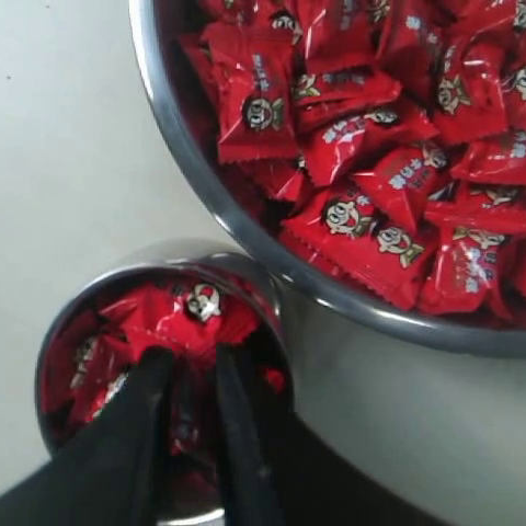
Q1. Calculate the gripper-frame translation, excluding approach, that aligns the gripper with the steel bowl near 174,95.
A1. left by 6 millimetres, up by 55 millimetres

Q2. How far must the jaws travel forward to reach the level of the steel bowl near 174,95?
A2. 78 millimetres

